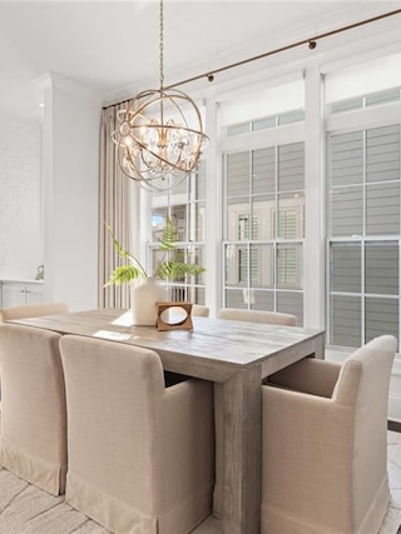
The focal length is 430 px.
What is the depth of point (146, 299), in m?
2.627
